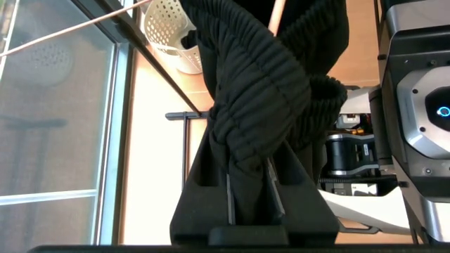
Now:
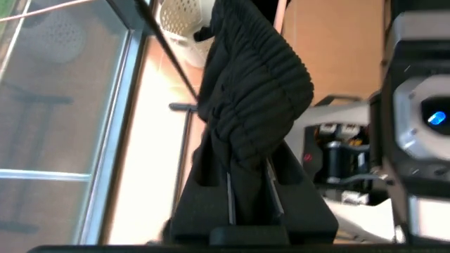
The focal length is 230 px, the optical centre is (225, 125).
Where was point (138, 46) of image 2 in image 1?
[127, 59]
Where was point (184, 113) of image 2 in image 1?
[182, 121]
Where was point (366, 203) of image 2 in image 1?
[375, 194]
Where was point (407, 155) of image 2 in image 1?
[418, 153]
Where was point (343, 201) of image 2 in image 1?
[352, 194]
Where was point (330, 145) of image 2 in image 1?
[332, 137]
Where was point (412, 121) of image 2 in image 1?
[418, 118]
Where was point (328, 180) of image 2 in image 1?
[335, 173]
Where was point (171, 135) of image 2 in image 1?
[171, 145]
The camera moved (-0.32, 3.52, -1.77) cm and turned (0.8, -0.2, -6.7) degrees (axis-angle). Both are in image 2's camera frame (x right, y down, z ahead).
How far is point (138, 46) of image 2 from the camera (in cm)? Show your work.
Same point in image 1: (127, 59)
Lens distortion: small
With the camera's turn undone = (127, 59) rotated by (-0.8, 0.2, 6.7) degrees = (136, 52)
Shift in y = 52 - 46 = 6 px, too small to triangulate
Depth ~ 137.9 cm
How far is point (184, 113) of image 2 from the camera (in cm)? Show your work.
Same point in image 1: (182, 121)
Lens distortion: small
With the camera's turn undone = (182, 121) rotated by (-0.8, 0.2, 6.7) degrees = (183, 119)
Shift in y = 119 - 113 = 6 px, too small to triangulate
Depth ~ 129.5 cm
